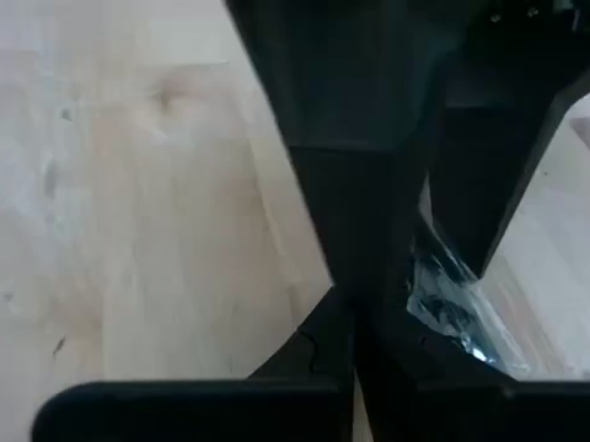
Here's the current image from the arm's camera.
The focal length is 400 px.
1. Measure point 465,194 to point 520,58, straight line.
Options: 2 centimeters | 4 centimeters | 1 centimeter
4 centimeters
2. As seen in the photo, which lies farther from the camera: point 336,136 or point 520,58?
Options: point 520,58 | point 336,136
point 520,58
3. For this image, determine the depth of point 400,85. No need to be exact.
6 centimeters.
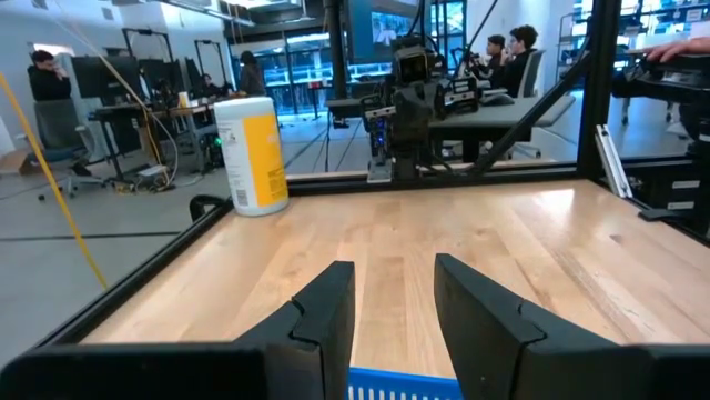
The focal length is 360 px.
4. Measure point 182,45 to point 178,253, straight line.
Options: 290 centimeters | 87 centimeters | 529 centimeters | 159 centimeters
529 centimeters
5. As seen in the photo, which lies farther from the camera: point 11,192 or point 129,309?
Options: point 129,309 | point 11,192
point 11,192
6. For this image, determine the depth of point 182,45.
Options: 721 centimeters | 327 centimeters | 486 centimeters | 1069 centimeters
486 centimeters
